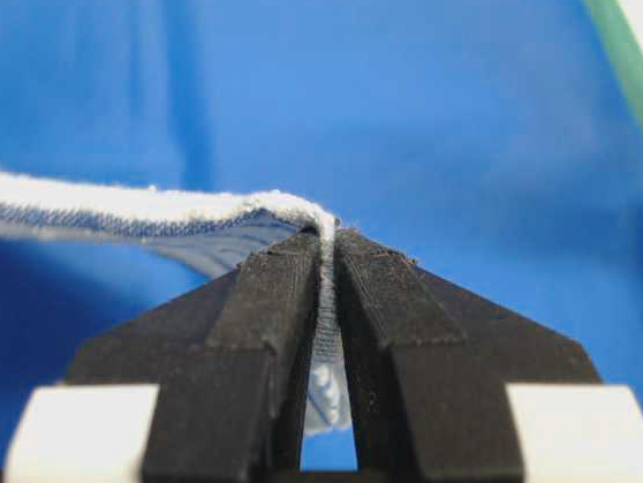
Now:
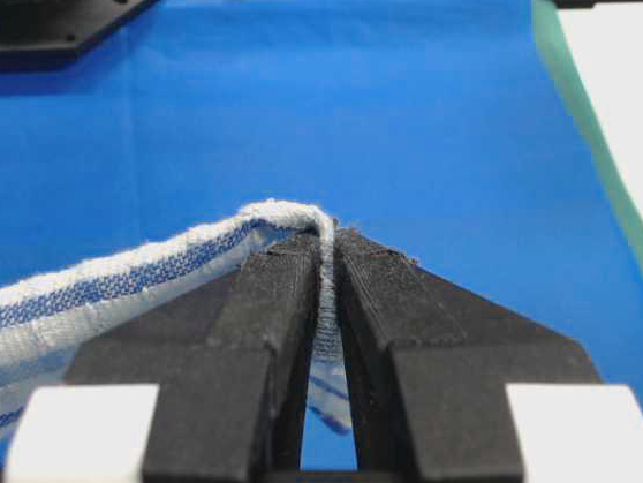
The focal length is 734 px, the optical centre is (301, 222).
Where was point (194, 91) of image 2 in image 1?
out of view
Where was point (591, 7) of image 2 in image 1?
out of view
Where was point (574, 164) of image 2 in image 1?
out of view
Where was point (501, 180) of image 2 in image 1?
out of view
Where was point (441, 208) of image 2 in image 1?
out of view
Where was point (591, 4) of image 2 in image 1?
out of view
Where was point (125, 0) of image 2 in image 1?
out of view
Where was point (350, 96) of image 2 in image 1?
out of view
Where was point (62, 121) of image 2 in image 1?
out of view
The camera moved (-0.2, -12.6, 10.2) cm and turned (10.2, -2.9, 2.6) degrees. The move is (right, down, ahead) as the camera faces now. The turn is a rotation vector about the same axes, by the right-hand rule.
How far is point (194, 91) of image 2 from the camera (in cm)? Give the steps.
Match in image 1: out of view, so can't triangulate
Depth by eye ≈ 39.2 cm
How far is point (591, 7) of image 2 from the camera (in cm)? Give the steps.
Match in image 1: out of view, so can't triangulate
Depth by eye ≈ 45.6 cm
